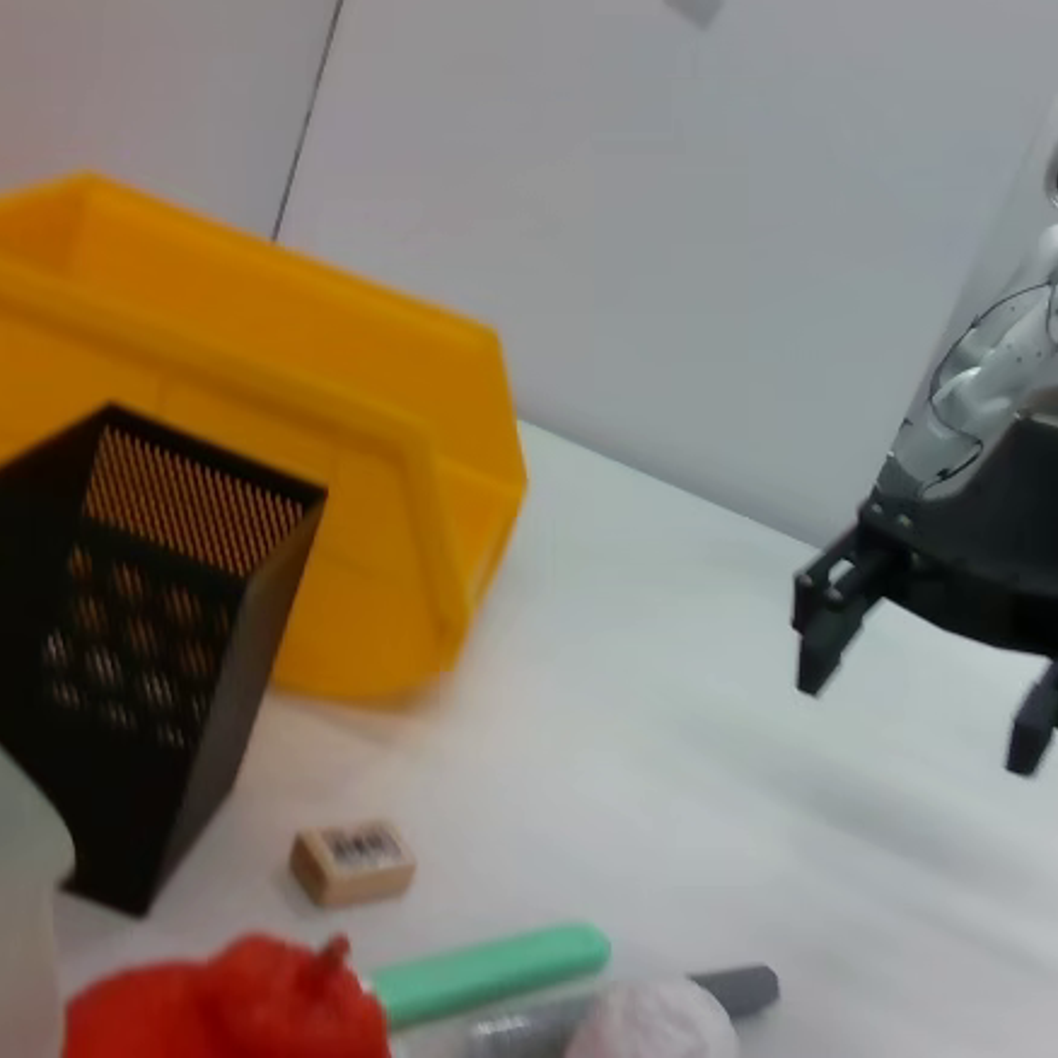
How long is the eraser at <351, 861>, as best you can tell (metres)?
About 0.036 metres, I think.
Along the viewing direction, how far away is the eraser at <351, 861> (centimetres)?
Approximately 44.0 centimetres.
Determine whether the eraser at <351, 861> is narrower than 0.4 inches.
No.
